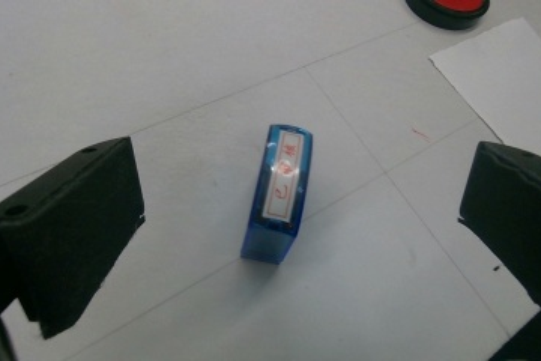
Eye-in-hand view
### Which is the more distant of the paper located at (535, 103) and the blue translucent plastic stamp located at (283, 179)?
The paper

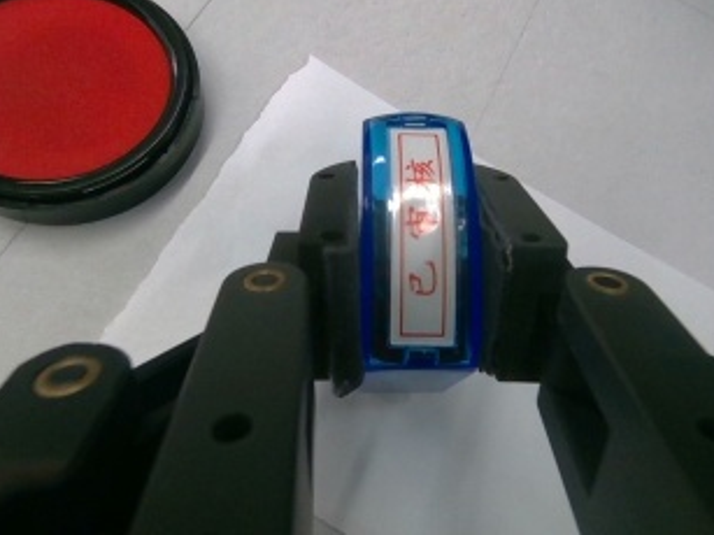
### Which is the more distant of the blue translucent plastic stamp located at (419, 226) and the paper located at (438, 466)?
The paper

